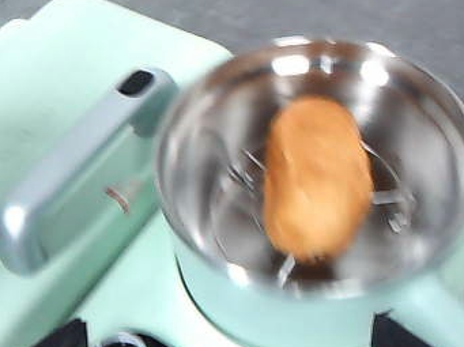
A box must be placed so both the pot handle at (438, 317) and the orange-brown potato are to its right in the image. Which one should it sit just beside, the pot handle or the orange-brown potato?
the orange-brown potato
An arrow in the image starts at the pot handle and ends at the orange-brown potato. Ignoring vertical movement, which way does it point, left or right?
left
